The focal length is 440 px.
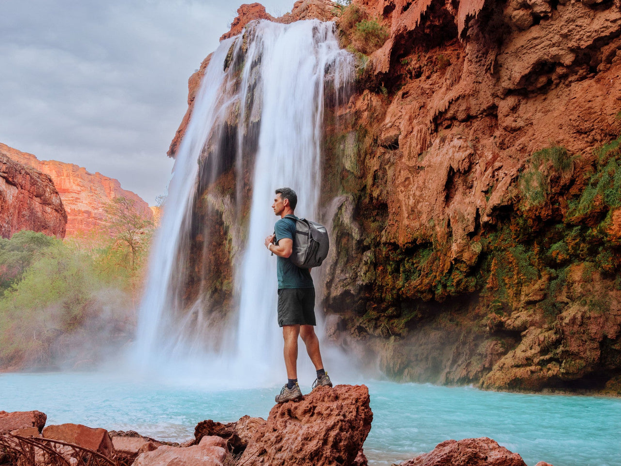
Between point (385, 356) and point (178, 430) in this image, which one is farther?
point (385, 356)

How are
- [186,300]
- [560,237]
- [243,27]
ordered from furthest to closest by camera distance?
[243,27] > [186,300] > [560,237]

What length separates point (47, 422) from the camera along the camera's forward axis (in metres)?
6.23

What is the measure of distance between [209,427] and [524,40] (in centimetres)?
1025

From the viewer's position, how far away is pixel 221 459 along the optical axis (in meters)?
2.96

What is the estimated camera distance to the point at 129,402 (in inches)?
309

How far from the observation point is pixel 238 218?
16.3m

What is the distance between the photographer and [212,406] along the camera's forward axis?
23.4 feet

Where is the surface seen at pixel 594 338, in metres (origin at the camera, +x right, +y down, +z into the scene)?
(5.13, 1.91, 7.86)

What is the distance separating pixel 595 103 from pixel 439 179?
357cm

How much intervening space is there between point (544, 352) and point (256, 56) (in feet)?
45.4

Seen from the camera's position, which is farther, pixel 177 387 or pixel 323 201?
pixel 323 201

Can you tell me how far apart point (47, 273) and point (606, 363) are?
73.3 feet

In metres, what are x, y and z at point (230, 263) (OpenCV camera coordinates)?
(-2.83, 1.07, 15.73)

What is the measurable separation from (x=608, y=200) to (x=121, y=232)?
27988 mm

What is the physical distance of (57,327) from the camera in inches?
787

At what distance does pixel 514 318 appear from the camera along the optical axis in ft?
30.3

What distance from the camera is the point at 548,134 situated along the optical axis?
9536 millimetres

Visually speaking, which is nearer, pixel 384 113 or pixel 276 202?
pixel 276 202

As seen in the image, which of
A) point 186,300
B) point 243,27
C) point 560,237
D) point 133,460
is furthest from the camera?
point 243,27

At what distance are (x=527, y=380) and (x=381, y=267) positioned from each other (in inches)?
198

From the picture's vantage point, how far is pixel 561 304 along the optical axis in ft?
28.5

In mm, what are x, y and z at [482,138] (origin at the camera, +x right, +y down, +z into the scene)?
(4289, -2366, 10897)
